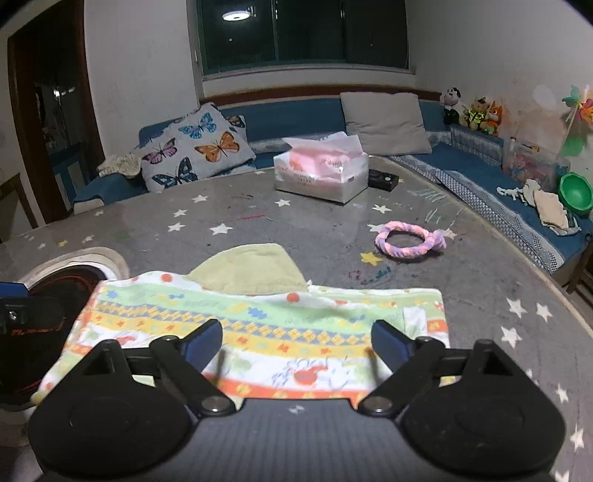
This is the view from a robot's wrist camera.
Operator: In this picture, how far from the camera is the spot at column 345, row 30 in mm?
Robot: 1987 millimetres.
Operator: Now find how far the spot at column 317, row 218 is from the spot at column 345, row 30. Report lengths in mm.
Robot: 2748 millimetres.
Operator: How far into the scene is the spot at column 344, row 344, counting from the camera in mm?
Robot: 175 millimetres.
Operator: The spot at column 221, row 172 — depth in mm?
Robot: 1411 millimetres.
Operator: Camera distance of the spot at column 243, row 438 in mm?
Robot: 45 millimetres.
